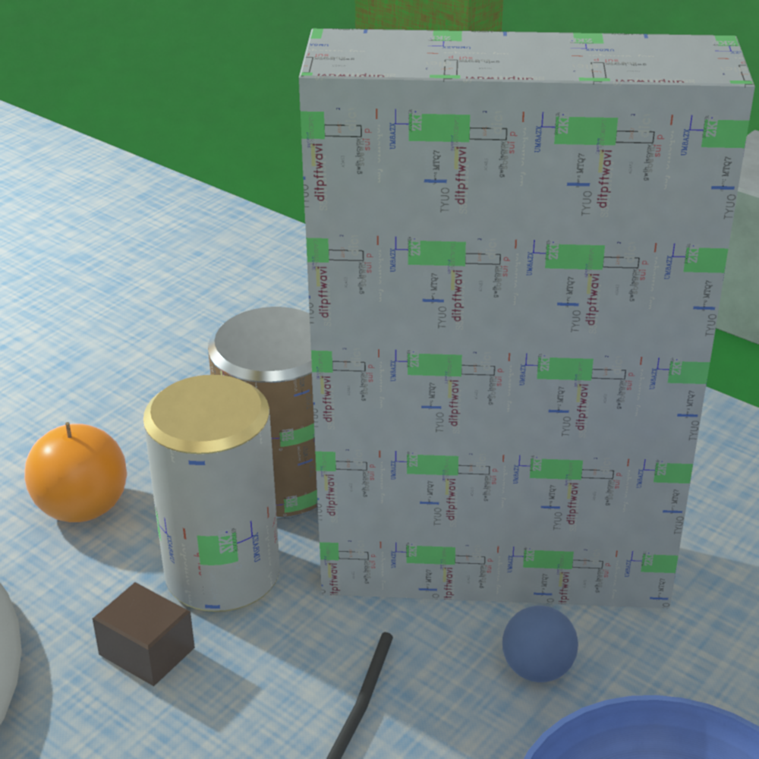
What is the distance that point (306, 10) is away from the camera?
315.2 centimetres

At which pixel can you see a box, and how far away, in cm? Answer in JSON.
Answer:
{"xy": [513, 303], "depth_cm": 66.7}

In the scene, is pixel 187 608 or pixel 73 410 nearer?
pixel 187 608

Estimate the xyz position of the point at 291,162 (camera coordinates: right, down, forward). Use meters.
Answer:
(-0.162, -0.398, 2.555)

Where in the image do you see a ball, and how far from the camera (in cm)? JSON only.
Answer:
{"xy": [540, 644], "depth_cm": 71.4}

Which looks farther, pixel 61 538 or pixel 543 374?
pixel 61 538

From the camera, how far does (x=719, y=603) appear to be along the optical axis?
78.4cm

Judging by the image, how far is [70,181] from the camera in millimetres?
1194

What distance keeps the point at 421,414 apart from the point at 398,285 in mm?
78

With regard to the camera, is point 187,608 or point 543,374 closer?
point 543,374

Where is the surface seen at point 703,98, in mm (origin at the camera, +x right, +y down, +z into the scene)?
(139, -121, 600)

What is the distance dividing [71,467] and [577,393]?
302 mm

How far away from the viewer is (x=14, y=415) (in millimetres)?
929

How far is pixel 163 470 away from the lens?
2.380 feet

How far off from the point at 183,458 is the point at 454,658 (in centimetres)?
18.3

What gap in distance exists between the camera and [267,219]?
3.733 feet

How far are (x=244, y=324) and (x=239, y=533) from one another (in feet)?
0.441

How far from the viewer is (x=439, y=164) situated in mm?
626

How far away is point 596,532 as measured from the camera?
750 mm
